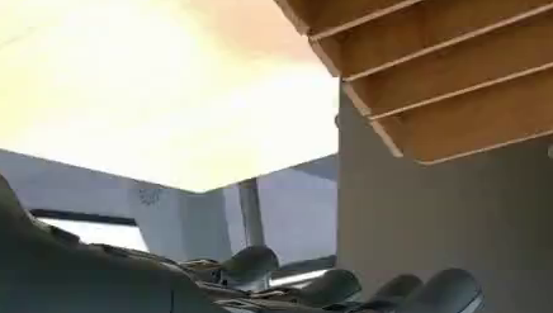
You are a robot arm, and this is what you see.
the camera and the surface at column 492, row 119 less than 4 inches apart? (yes/no) Answer: No.
If I drew a straight line from the surface at column 116, row 150 to the surface at column 185, row 226, how long would it be? No need to be exact. Answer: 43 inches.
Which lies at a shorter distance from the camera: the surface at column 116, row 150 or the surface at column 185, row 226? Answer: The surface at column 116, row 150.
Order the surface at column 119, row 119 and the surface at column 350, row 131 by distance to the camera: which is closest? Answer: The surface at column 350, row 131.
Tell me how far into the scene the surface at column 367, row 141 sits, measured from the camera. No need to be exact. Answer: 16 inches.
What's the as-the-crow-flies distance from the surface at column 367, row 141 to the surface at column 492, row 119? No need to be exact. Answer: 6 inches.
